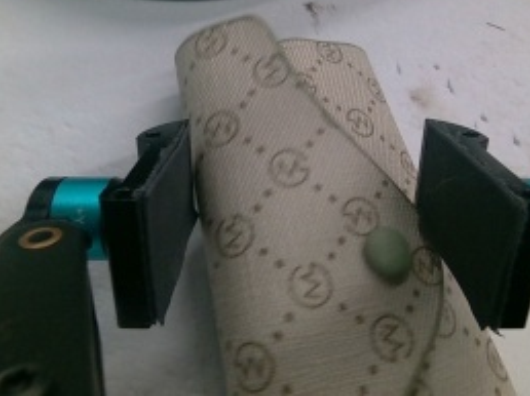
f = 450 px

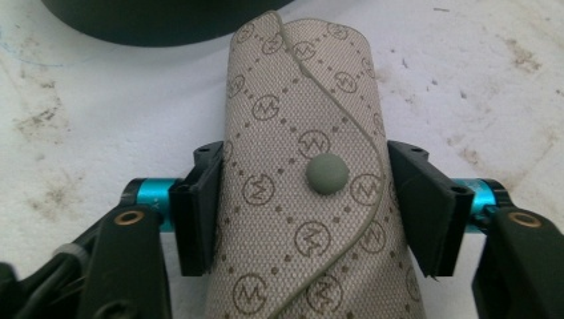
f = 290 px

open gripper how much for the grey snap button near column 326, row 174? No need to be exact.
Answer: 0.01m
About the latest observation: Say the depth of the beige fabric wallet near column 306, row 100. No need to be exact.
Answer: 0.09m
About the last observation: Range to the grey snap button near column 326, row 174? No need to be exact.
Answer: 0.07m
